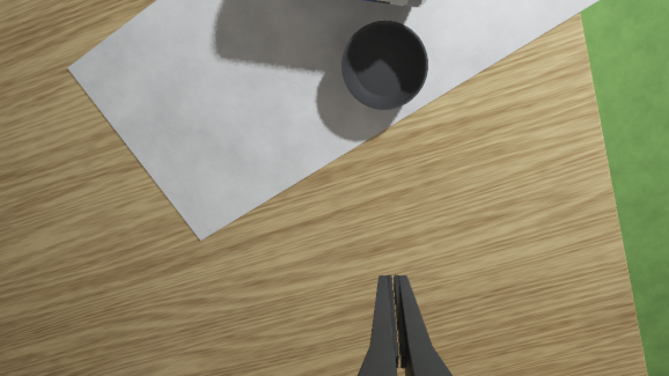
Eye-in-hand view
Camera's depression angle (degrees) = 71°
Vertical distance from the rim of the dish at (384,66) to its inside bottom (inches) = 1 in
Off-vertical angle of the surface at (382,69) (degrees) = 90°
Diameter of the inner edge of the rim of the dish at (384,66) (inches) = 3 in
